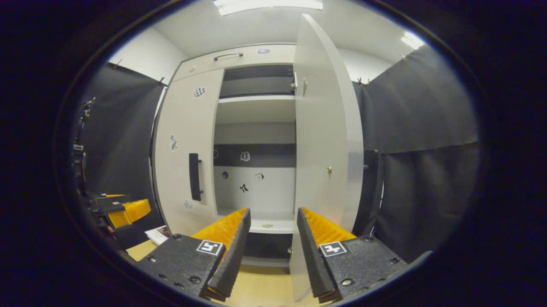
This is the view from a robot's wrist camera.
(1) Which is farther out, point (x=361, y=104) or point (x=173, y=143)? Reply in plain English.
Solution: Looking at point (x=361, y=104) and point (x=173, y=143), the one further back is point (x=361, y=104).
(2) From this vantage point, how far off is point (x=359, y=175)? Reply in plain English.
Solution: The camera sees point (x=359, y=175) at a depth of 0.088 m.
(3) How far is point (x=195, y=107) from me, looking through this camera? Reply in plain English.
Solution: Point (x=195, y=107) lies at roughly 0.368 m from the camera.
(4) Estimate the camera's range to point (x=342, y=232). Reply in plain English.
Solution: In camera coordinates, point (x=342, y=232) has a depth of 0.079 m.
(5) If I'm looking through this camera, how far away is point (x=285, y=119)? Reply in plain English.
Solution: The depth of point (x=285, y=119) is 0.535 m.
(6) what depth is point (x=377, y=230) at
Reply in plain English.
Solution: In camera coordinates, point (x=377, y=230) has a depth of 0.622 m.
